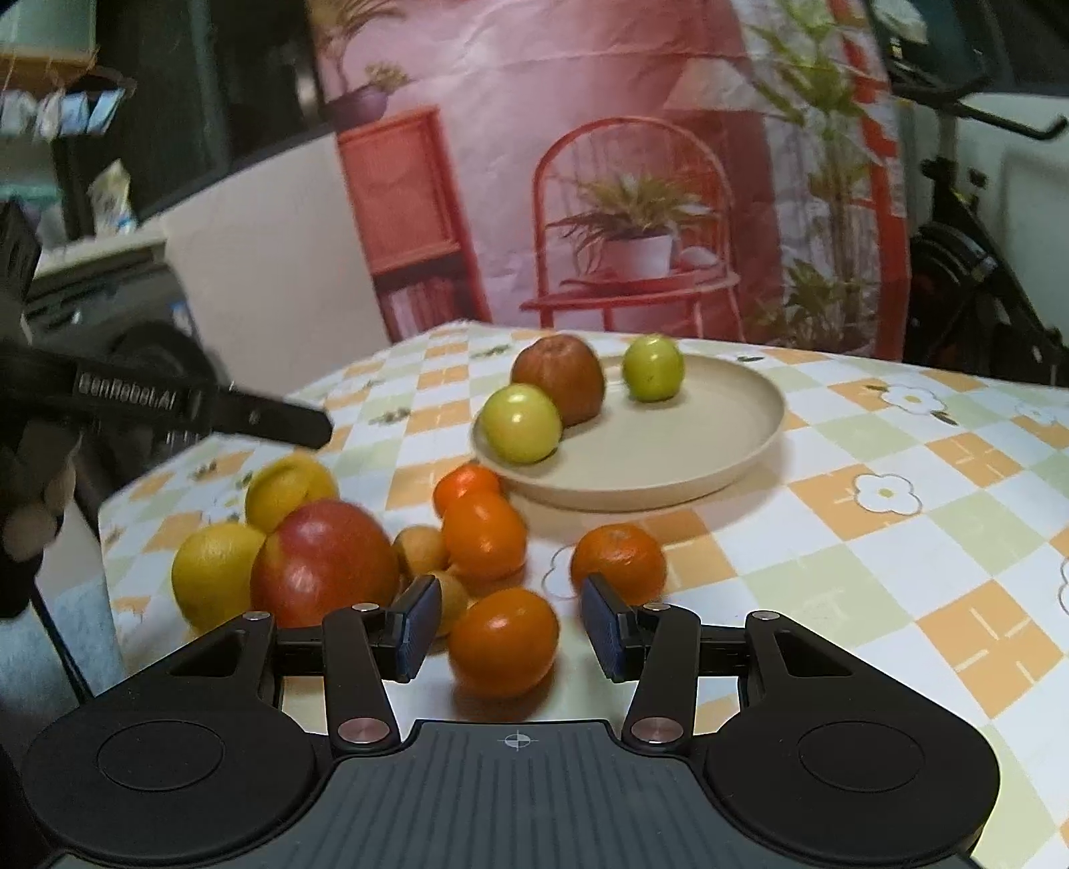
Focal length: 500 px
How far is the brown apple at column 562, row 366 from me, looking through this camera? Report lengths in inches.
12.3 in
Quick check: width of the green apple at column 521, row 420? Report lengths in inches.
1.7 in
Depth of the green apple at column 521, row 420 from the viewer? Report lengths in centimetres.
28.2 cm
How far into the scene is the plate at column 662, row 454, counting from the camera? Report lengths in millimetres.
283 mm
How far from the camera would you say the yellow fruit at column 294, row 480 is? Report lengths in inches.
9.8 in
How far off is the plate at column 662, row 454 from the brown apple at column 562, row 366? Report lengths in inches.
3.3 in
